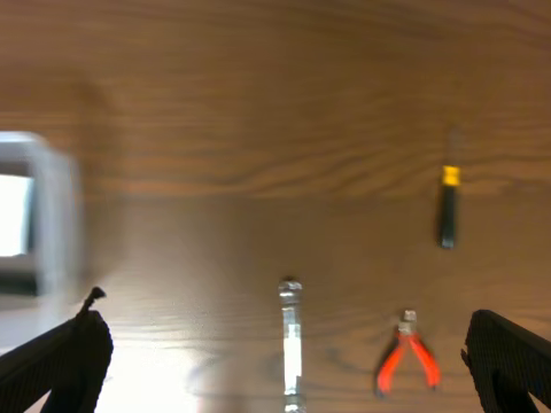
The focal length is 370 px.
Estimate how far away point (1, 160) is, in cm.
37.5
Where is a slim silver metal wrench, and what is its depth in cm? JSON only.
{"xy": [289, 288], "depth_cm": 43.0}
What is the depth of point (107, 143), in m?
0.393
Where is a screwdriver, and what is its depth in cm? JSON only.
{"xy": [450, 178], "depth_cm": 44.9}
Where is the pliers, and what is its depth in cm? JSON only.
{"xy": [406, 339], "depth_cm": 45.1}
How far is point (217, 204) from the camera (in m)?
0.415
